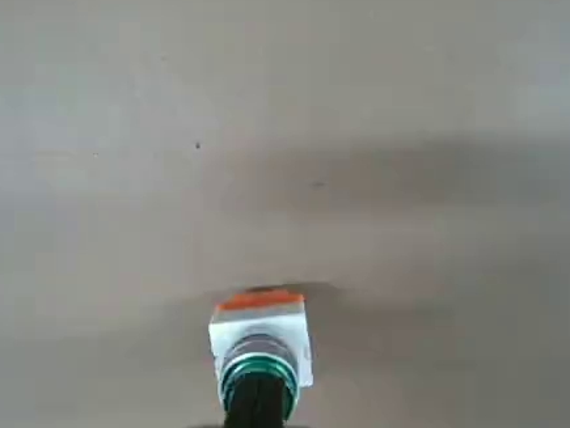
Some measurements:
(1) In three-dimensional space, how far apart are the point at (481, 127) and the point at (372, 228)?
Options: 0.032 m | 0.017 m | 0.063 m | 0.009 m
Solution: 0.063 m
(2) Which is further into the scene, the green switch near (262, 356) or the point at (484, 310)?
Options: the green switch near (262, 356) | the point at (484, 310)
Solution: the point at (484, 310)
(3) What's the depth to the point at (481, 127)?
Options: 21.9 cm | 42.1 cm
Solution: 21.9 cm
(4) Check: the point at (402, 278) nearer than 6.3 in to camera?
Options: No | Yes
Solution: No
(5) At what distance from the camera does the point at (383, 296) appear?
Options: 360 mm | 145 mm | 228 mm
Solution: 228 mm
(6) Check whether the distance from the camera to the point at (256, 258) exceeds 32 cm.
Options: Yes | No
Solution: No
